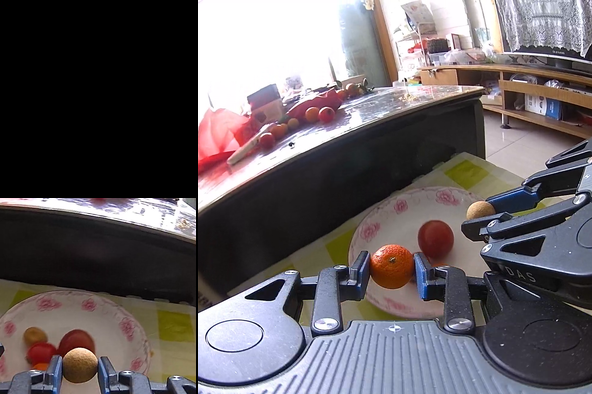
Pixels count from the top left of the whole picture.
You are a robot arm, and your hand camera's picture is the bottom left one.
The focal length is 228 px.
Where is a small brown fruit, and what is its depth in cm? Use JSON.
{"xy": [34, 336], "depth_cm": 25.4}
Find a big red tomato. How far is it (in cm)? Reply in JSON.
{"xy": [76, 338], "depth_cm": 23.4}
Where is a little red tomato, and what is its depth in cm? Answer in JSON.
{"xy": [42, 352], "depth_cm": 23.7}
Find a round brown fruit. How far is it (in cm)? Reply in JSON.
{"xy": [79, 365], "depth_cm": 13.2}
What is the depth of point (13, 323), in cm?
27.4
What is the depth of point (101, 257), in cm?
32.1
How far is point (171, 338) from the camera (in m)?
0.296
